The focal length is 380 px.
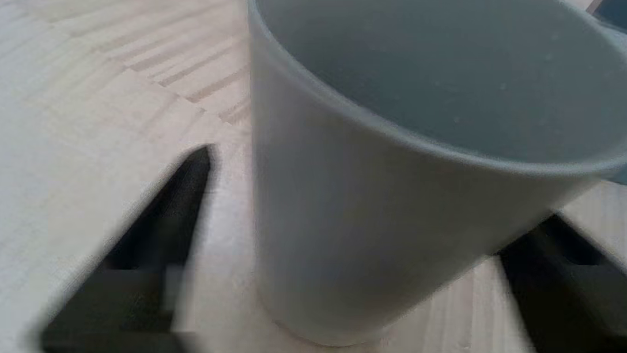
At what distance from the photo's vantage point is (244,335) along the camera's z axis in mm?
147

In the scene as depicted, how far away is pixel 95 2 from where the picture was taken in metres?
0.270

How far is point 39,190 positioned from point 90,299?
0.413ft

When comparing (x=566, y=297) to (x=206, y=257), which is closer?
(x=566, y=297)

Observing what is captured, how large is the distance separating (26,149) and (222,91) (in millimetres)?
108

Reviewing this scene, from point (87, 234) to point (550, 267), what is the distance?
167 mm

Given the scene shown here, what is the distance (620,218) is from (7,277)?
331mm

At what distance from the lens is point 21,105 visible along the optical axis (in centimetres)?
19.5

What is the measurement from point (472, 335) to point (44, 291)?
0.582 feet

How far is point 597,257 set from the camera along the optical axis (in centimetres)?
8.6

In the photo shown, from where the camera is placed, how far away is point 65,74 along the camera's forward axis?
21.7cm

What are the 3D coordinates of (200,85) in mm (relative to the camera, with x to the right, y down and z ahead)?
(-72, -58, 236)

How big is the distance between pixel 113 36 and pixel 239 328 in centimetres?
21.2

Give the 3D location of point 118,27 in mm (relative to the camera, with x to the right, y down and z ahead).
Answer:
(-136, -103, 256)

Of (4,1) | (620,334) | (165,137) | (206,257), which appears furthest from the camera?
(4,1)

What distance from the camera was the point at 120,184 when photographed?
17.7 cm

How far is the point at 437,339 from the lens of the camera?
16.4 centimetres

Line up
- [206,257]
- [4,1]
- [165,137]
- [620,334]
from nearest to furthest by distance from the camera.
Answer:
[620,334] → [206,257] → [165,137] → [4,1]

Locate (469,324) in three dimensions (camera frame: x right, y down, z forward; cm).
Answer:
(7.1, 6.7, 17.2)

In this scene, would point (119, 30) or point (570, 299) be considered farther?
point (119, 30)

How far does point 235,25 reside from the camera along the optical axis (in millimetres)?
287

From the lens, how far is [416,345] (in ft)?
0.525

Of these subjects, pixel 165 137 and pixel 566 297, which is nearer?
pixel 566 297
